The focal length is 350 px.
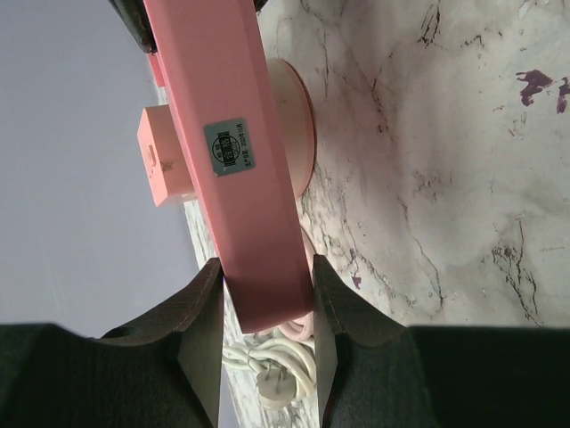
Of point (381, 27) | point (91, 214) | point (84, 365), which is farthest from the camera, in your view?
point (91, 214)

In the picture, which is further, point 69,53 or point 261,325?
point 69,53

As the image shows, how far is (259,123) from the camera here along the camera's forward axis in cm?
11.1

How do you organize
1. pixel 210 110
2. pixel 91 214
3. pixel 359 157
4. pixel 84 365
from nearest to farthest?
1. pixel 84 365
2. pixel 210 110
3. pixel 359 157
4. pixel 91 214

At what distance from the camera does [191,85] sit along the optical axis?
0.105m

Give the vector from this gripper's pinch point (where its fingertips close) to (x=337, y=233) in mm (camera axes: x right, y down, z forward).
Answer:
(38, -10, 69)

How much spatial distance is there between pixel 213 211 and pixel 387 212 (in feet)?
0.312

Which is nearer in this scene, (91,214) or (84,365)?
(84,365)

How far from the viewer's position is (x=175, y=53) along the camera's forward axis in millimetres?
102

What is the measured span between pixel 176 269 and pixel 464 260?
589 millimetres

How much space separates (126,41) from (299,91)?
58.7 centimetres

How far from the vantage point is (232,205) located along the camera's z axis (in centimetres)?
11.6

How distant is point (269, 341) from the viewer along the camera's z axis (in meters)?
0.321

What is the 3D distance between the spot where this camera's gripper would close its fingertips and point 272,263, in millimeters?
26

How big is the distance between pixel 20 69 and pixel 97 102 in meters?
0.118

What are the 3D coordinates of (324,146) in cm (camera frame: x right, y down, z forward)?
(2.2, -4.3, 21.0)

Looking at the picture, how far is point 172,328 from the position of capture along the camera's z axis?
74mm

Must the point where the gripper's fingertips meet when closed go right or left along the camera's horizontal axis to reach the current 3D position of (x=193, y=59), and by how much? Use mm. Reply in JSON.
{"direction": "left", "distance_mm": 21}

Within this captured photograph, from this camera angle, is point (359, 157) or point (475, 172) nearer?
point (475, 172)

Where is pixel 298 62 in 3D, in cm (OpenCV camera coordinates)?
(0.7, -9.6, 21.4)

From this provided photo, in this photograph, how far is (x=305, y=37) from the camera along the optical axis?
20.3cm

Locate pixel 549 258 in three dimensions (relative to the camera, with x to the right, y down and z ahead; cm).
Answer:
(8.5, 1.3, 11.3)

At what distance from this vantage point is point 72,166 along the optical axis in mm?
590

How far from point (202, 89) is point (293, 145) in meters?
0.114

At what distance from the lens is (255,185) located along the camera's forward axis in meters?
0.115

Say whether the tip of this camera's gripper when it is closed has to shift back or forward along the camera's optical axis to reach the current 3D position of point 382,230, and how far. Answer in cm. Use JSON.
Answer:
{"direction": "forward", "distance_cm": 3.2}

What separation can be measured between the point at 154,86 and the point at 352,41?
1.935 ft
